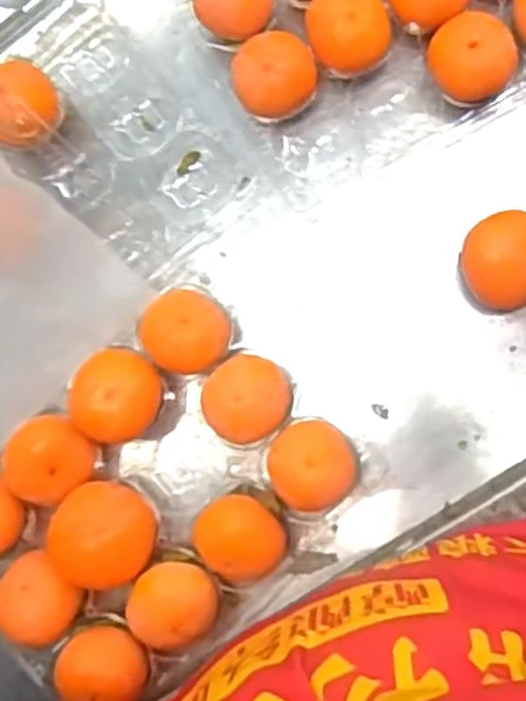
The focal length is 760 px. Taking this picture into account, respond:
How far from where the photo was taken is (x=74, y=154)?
0.485 metres

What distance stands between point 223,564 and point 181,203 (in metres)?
0.217

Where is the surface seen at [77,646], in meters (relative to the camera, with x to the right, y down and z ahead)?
(-0.101, 0.162, 0.448)

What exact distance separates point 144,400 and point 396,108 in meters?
0.233

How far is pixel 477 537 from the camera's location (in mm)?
401

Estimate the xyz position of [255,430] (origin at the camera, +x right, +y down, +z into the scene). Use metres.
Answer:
(-0.003, 0.044, 0.430)

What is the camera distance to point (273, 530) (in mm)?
441

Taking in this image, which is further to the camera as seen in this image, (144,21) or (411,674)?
(144,21)

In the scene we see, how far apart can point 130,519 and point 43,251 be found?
15.8 cm

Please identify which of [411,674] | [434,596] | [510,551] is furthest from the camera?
[510,551]

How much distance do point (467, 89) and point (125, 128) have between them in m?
0.214

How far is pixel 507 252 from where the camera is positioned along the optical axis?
414mm

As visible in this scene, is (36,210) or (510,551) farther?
(36,210)

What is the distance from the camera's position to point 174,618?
43.2 cm

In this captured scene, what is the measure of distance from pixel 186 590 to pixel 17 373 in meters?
0.162

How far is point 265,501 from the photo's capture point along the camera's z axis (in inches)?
17.46

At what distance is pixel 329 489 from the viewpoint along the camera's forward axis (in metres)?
0.427

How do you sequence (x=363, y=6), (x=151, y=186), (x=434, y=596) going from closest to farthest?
(x=434, y=596)
(x=363, y=6)
(x=151, y=186)

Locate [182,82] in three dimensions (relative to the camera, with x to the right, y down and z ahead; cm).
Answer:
(-5.0, -16.7, 46.8)

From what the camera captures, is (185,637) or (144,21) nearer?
(185,637)

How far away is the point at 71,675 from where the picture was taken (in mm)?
442

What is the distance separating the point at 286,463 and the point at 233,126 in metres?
0.210

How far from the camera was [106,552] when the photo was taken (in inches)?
17.28
